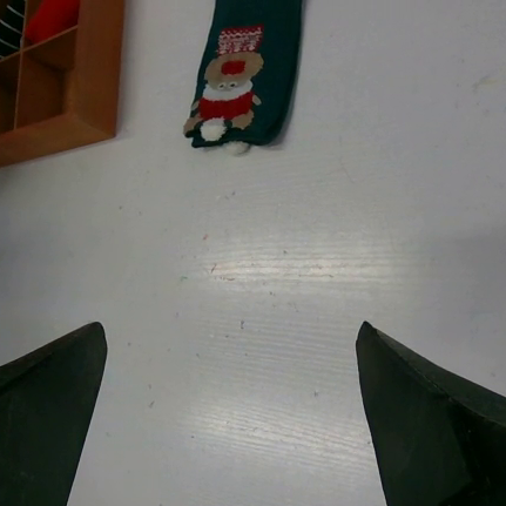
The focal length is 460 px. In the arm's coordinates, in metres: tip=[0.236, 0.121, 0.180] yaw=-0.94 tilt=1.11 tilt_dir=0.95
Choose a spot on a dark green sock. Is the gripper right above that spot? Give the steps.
Dark green sock: at (250, 61)
Going straight down, the gripper lands at: (382, 341)
Gap right in the image ≈ -0.090 m
Gap up in the image ≈ 0.217 m
Image right, in the arm's axes = (cos(yaw), sin(yaw)) = (cos(-0.94), sin(-0.94)) = (0.590, -0.808)
Image up, in the arm's axes = (-sin(yaw), cos(yaw)) = (0.808, 0.590)
Move = gap right × image right + gap up × image up = -0.090 × (0.590, -0.808) + 0.217 × (0.808, 0.590) = (0.122, 0.201) m
Goal = tip + move = (0.236, 0.121) + (0.122, 0.201) = (0.358, 0.322) m
Length of the move = √(0.122² + 0.201²) = 0.235 m
Lined up (within 0.02 m)? 0.235 ≥ 0.02, so no
